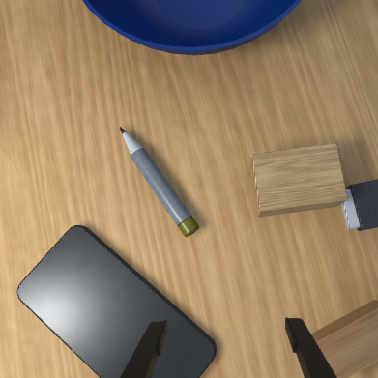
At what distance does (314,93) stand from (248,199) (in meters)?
0.104

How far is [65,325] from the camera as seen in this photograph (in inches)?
10.73

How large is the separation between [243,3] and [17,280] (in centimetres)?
29.0

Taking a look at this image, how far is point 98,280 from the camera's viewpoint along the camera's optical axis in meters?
0.276

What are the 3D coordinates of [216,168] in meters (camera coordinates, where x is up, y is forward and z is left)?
(0.016, 0.289, -0.022)

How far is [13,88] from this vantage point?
1.074ft

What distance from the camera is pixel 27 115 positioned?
32.0cm

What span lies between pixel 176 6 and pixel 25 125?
0.533 feet

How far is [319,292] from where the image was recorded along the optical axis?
260 mm

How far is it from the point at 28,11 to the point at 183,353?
0.315 metres

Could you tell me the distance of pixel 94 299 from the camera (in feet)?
0.897

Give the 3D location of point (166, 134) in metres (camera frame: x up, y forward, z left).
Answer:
(0.044, 0.301, 0.018)

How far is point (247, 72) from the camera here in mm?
302

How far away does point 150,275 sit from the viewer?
0.917 ft

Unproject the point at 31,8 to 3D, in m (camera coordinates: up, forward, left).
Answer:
(0.160, 0.342, 0.137)

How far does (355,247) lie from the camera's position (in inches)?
10.32
